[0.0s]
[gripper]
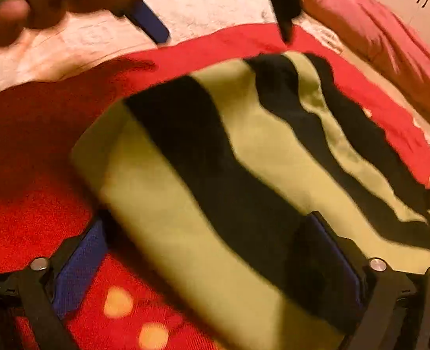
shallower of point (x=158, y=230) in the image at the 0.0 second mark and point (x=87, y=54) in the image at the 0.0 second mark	point (x=158, y=230) in the image at the 0.0 second mark
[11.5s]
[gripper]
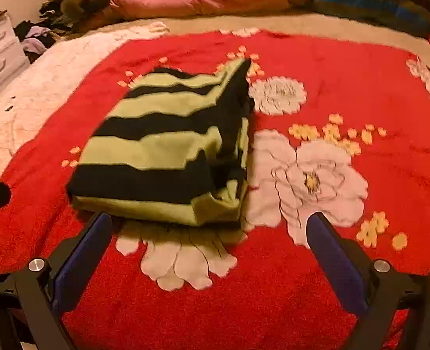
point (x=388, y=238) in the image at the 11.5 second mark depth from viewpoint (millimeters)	193
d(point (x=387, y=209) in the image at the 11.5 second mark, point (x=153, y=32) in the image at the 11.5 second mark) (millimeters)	818
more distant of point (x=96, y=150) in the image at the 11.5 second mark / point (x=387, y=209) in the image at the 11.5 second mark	point (x=96, y=150) in the image at the 11.5 second mark
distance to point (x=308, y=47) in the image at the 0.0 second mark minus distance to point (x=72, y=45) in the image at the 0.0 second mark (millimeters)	137
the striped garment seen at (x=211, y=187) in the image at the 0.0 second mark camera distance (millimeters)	105
